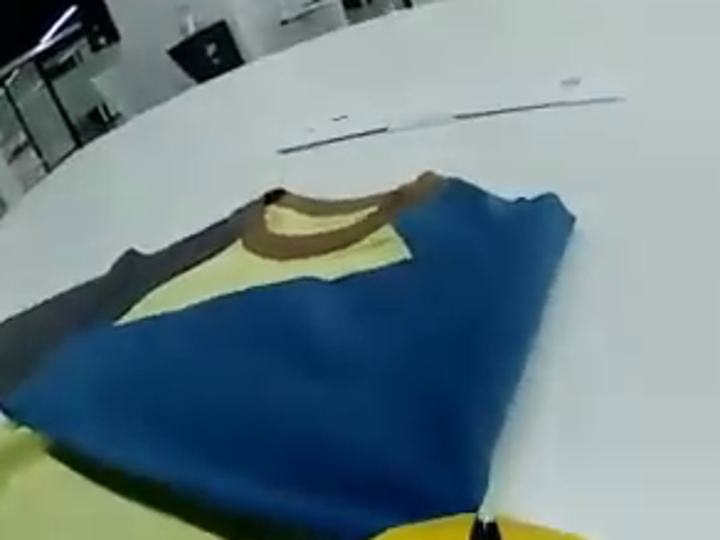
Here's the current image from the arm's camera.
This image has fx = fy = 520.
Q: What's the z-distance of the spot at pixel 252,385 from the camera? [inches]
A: That's 7.8 inches.
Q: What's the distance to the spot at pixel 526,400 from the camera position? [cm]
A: Looks like 15.2 centimetres.
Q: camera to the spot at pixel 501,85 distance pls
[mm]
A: Around 383 millimetres.
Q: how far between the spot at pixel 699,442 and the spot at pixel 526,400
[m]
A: Looks like 0.055 metres.
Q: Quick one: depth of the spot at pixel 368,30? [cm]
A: Maybe 87.0 centimetres.
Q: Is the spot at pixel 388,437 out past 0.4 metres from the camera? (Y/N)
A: N.
